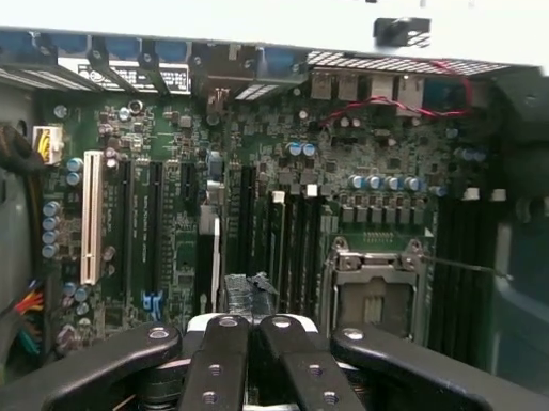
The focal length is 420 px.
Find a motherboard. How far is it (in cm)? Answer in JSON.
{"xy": [170, 198], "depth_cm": 28.4}
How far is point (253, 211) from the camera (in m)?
0.283
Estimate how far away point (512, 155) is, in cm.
29.2
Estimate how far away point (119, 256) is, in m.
0.281
